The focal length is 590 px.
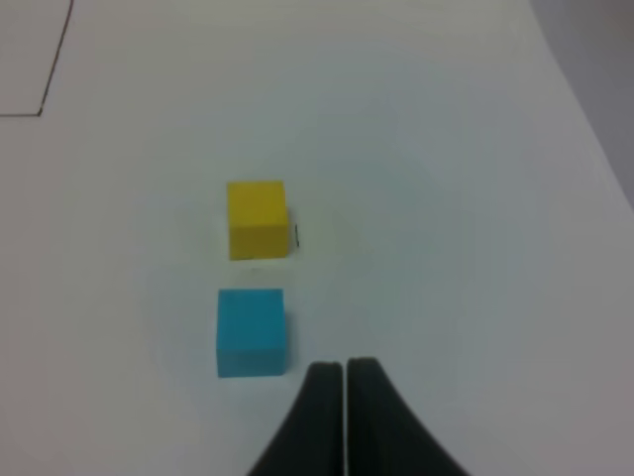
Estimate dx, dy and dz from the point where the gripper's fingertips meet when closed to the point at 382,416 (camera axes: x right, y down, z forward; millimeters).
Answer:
(6, -4, -27)

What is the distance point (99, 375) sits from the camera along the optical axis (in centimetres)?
35.4

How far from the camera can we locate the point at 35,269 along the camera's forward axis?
395mm

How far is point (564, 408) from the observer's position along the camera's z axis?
0.362 meters

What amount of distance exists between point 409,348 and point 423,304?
0.036m

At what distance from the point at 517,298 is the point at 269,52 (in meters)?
0.321

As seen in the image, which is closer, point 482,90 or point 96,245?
point 96,245

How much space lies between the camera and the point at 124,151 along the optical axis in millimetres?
466

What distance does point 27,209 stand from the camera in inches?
16.68

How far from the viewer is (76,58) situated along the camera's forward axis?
0.532 metres

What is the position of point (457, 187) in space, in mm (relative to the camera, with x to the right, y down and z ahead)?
(112, -43, 472)

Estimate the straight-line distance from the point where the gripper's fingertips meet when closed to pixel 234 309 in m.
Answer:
0.232

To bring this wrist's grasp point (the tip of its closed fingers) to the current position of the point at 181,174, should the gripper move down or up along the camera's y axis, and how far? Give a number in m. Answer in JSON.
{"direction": "up", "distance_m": 0.083}

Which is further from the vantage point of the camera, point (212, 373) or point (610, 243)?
point (610, 243)

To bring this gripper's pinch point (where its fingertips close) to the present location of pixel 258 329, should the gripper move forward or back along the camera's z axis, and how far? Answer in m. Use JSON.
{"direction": "forward", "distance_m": 0.220}

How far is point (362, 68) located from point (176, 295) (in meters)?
0.290

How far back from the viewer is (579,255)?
0.437 meters

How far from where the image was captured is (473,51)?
0.589m

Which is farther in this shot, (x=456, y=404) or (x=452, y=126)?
(x=452, y=126)

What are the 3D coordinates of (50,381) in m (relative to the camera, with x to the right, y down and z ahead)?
(-0.153, 0.081, 0.349)

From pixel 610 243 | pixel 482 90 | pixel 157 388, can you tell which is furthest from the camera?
pixel 482 90

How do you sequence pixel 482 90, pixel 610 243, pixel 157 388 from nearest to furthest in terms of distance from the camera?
1. pixel 157 388
2. pixel 610 243
3. pixel 482 90

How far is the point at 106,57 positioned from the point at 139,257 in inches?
8.95

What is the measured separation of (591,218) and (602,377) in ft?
0.447

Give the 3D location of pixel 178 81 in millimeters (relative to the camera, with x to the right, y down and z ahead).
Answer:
(-119, -140, 524)

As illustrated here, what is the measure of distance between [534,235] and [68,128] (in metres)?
0.369

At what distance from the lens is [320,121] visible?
0.508m
